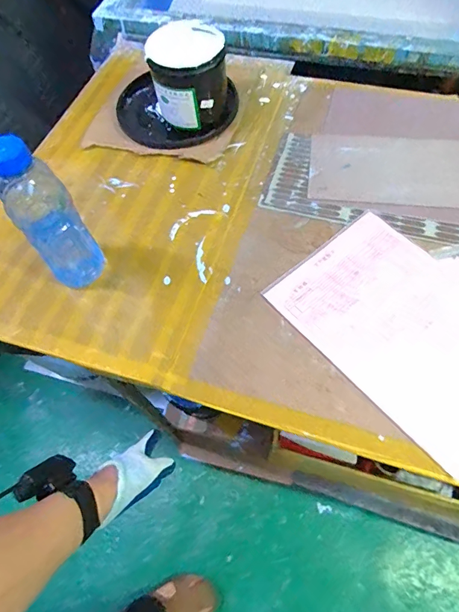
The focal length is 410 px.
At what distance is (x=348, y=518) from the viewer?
1.165m

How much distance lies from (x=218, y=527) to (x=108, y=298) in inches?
35.23

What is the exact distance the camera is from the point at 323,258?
0.576 meters

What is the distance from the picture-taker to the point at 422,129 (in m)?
0.705

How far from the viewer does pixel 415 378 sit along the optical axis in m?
0.489

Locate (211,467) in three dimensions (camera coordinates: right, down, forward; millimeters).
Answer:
(-53, 482, 1223)

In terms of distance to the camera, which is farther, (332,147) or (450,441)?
(332,147)

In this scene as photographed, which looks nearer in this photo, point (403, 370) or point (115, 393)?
point (403, 370)

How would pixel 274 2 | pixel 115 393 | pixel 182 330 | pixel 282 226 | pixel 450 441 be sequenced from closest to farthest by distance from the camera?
pixel 450 441 → pixel 182 330 → pixel 282 226 → pixel 274 2 → pixel 115 393

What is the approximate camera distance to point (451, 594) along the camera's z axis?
1066 millimetres

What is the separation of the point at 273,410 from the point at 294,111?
538 mm

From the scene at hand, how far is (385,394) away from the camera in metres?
0.481

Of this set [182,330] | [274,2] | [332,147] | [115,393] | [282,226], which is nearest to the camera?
[182,330]

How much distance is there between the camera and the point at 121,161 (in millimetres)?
695

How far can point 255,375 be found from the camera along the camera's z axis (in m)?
0.495

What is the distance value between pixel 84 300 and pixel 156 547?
90.8 cm

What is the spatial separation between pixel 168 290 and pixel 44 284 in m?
0.181

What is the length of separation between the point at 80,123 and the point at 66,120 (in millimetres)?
38

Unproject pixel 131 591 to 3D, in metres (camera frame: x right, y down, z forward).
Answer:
(-0.265, 0.768, 1.106)

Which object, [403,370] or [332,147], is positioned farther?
[332,147]

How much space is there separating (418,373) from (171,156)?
19.97 inches

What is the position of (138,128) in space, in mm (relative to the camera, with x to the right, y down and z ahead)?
(-158, -309, 716)

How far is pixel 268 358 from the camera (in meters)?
0.504
